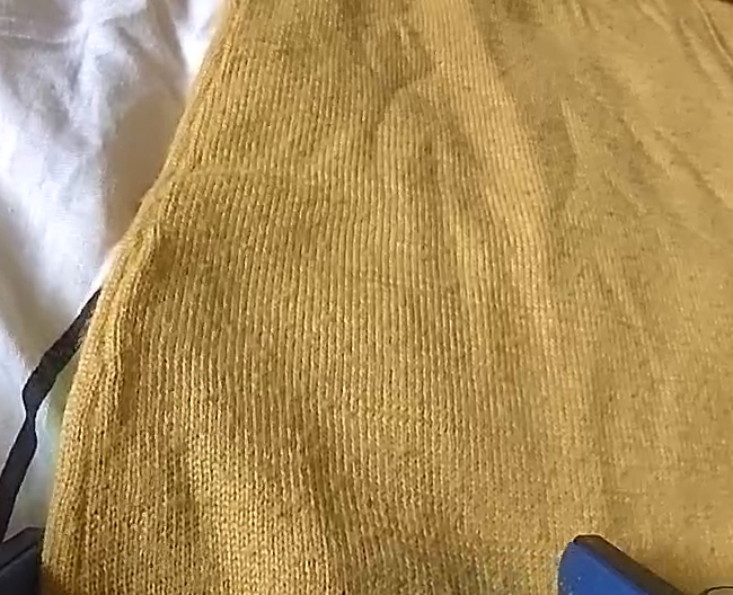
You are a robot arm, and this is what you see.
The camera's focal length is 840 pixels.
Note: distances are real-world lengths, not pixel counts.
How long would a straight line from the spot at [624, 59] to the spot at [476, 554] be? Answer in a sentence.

From the spot at [624, 59] to the spot at [476, 554] it is 0.193 metres.

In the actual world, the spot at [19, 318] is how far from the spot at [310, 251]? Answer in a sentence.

The spot at [19, 318] and the spot at [310, 251] are 0.060 metres apart.

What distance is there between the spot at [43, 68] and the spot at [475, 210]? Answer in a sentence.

The distance separating the spot at [43, 68] and the spot at [475, 210] is roughly 0.107 metres.

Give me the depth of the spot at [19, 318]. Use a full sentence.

The distance from the camera to the spot at [19, 318] comes out to 0.140 metres.

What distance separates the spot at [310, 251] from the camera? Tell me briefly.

The scene depth at the spot at [310, 251] is 0.172 metres.

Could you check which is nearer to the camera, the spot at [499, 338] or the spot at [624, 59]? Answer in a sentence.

In the depth comparison of the spot at [499, 338] and the spot at [624, 59], the closer one is the spot at [499, 338].

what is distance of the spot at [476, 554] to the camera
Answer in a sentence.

Along the camera's viewing axis, the spot at [476, 554] is 0.143 metres out.

